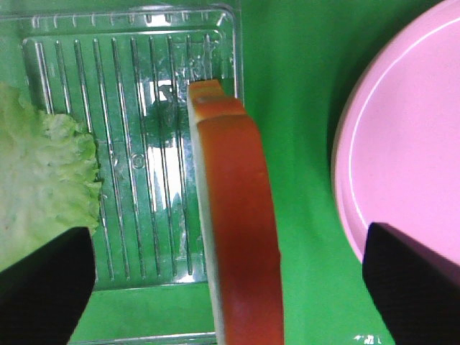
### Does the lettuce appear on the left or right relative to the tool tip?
left

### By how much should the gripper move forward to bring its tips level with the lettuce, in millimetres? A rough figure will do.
100

